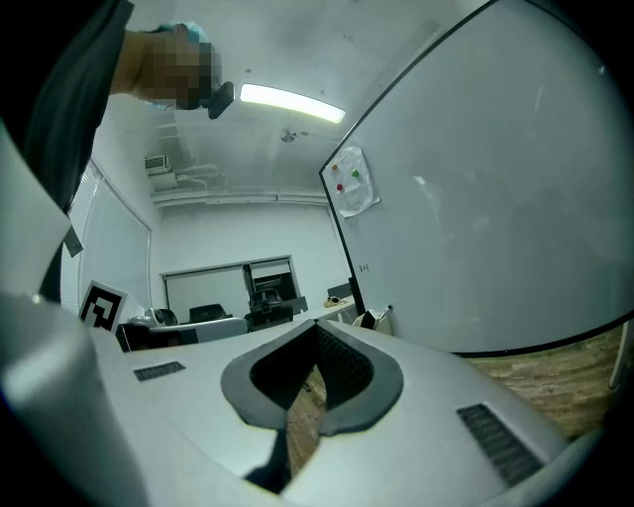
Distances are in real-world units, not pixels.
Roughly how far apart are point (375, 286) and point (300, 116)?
2470 millimetres

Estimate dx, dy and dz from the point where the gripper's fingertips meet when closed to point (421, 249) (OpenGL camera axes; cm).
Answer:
(30.8, 5.9, -28.1)

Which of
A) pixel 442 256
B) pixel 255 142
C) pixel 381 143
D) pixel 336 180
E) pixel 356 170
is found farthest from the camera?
pixel 255 142

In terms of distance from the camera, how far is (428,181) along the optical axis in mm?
339

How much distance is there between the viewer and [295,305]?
2.316 metres

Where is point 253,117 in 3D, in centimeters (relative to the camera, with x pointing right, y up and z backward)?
(-87.8, 180.7, -153.6)

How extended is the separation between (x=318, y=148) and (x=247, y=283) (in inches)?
106.15

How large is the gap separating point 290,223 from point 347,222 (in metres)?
2.370

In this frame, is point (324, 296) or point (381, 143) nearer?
point (381, 143)

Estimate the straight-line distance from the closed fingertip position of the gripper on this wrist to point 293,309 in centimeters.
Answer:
237.7

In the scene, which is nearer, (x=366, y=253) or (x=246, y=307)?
(x=366, y=253)

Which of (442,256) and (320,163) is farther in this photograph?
(320,163)

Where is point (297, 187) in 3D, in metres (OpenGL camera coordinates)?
(-0.437, 1.352, -3.049)

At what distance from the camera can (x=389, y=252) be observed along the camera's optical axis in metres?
0.480

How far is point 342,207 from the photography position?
64.4cm

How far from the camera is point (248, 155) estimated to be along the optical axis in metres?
2.053

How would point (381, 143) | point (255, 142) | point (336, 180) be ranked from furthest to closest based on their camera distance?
point (255, 142)
point (336, 180)
point (381, 143)

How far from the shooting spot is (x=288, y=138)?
1648mm

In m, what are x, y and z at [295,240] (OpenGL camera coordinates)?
(-0.427, 0.206, -2.825)

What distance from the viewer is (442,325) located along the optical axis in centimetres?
34.3

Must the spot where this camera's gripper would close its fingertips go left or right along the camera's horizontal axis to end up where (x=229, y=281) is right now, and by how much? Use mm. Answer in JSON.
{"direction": "left", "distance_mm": 1432}

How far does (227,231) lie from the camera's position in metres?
2.322

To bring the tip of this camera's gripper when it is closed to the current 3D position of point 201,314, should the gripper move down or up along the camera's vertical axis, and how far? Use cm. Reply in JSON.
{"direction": "down", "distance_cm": 52.2}

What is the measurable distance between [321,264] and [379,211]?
246.5 centimetres

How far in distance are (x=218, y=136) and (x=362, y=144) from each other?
2238mm

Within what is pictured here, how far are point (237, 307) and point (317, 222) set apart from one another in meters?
2.217

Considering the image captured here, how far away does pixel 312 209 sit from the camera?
3188 millimetres
